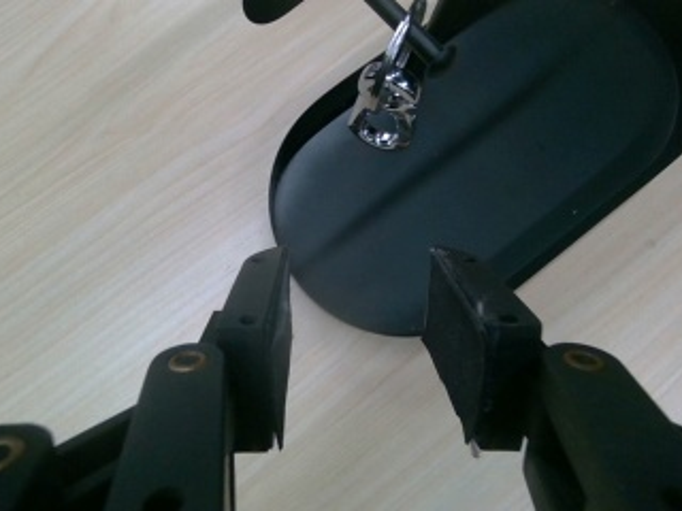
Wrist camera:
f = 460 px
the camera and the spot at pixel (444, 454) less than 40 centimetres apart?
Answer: Yes.
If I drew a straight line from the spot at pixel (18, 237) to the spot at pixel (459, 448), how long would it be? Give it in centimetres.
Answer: Approx. 29 centimetres.
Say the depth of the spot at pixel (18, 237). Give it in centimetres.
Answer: Approx. 27 centimetres.
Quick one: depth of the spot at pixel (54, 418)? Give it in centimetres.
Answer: Approx. 26 centimetres.
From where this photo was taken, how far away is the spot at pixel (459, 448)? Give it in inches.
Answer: Approx. 11 inches.
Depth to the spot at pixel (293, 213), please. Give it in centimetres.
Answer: Approx. 28 centimetres.
